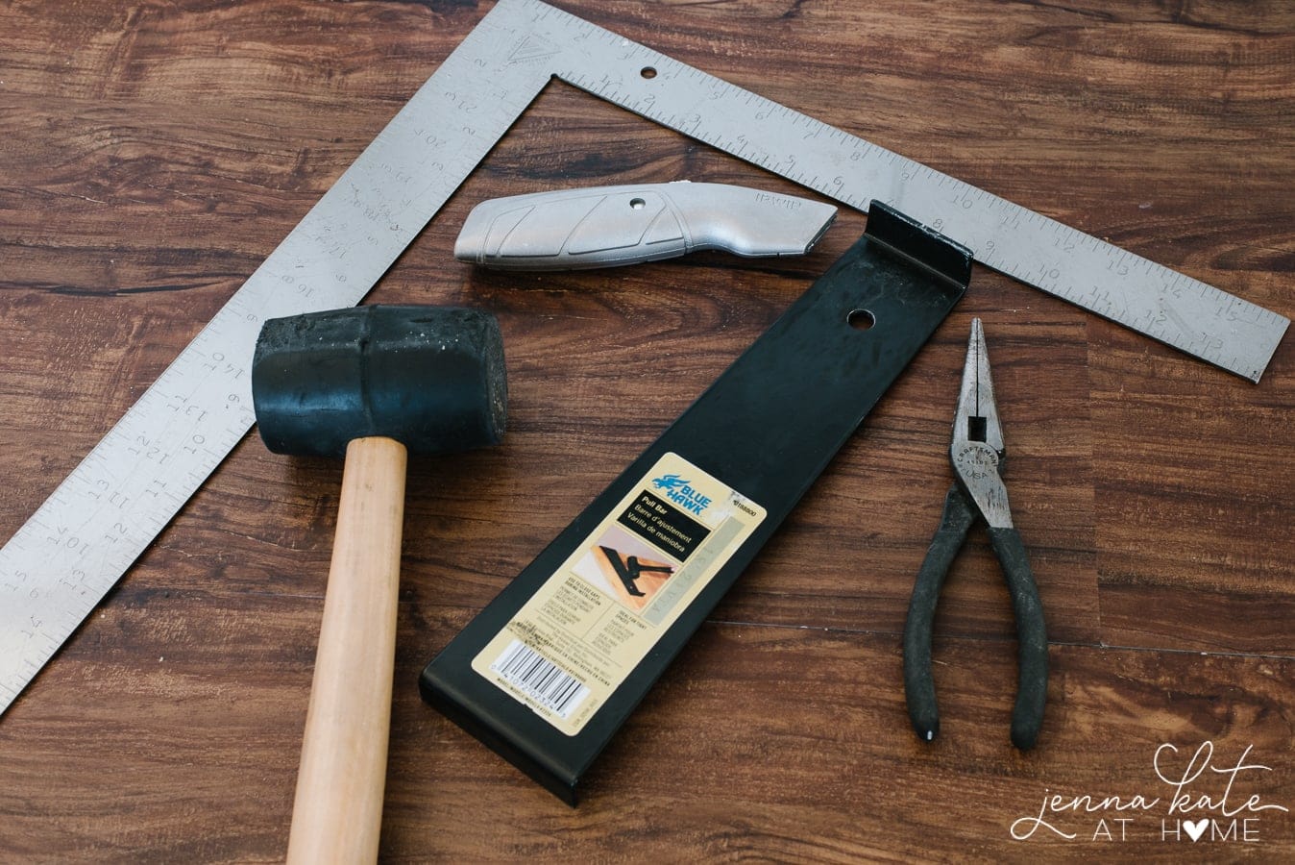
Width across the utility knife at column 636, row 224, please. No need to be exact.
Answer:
3 centimeters
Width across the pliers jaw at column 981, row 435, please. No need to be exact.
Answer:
2 centimeters
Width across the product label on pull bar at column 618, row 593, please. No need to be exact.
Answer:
5 centimeters
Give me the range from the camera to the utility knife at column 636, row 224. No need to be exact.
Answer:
83 centimeters
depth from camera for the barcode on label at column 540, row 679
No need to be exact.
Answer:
72 centimeters
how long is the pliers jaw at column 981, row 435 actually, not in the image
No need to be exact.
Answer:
9 centimeters
